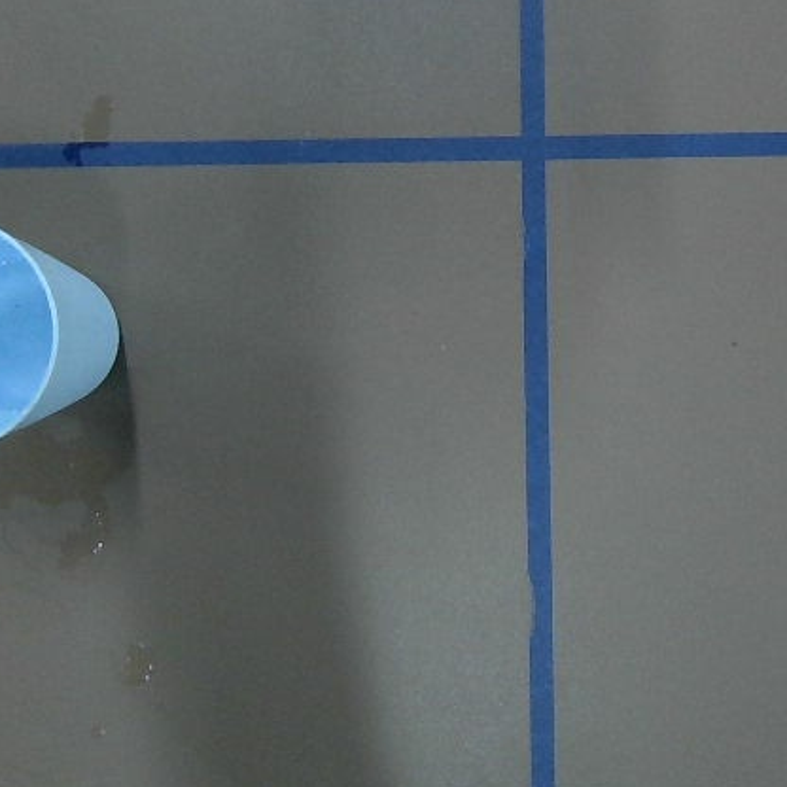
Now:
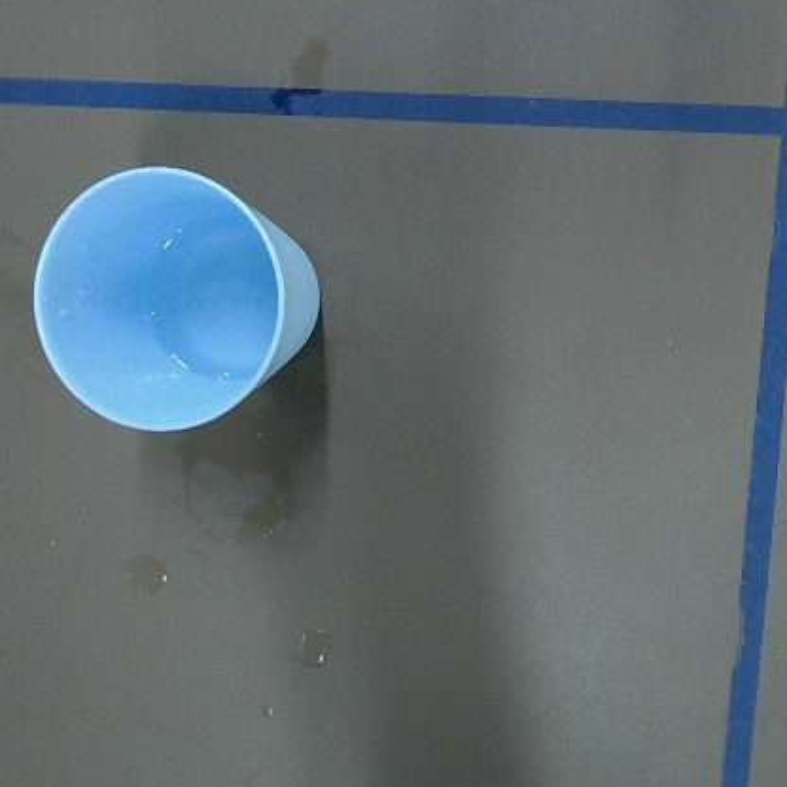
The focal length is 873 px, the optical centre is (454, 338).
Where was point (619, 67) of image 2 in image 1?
[377, 108]
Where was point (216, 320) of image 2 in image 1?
[21, 360]
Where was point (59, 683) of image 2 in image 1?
out of view
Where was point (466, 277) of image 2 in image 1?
[256, 302]
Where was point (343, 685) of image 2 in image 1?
[170, 699]
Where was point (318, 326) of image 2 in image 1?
[120, 357]
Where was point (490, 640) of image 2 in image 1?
[307, 637]
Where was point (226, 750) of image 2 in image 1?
[59, 777]
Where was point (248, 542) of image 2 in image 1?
[68, 570]
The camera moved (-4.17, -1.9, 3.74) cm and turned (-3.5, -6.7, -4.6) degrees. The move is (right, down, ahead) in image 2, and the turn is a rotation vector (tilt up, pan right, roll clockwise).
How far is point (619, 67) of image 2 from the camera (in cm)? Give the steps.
Same point in image 1: (377, 108)
Lens distortion: small
With the camera's turn undone = (377, 108) rotated by (3.5, 6.7, 4.6) degrees = (500, 49)
Shift in x = 500 − 619 = -119 px
Pixels from centre = 500 − 454 = 46 px
Depth = (focal length × move right − pixels from centre × move ahead) ÷ shift = (873 × (-4.17) − 46 × 3.74) ÷ (-119) = (-3640.41 − 172.04) ÷ (-119) = -3812.45 ÷ (-119) = 32.0 cm
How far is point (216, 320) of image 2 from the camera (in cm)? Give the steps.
Same point in image 1: (21, 360)
Lens distortion: small
With the camera's turn undone = (21, 360) rotated by (3.5, 6.7, 4.6) degrees = (143, 278)
Shift in x = 143 − 216 = -73 px
Pixels from centre = 143 − 454 = -311 px
Depth = (focal length × move right − pixels from centre × move ahead) ÷ shift = (873 × (-4.17) − (-311) × 3.74) ÷ (-73) = (-3640.41 − (-1163.14)) ÷ (-73) = -2477.27 ÷ (-73) = 33.9 cm
